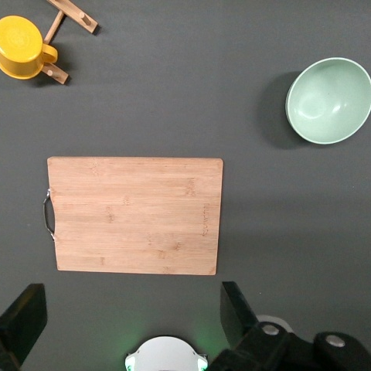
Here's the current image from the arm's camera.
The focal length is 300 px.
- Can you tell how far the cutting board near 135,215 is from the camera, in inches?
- approx. 23.1 in
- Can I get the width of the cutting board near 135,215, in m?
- approx. 0.326 m
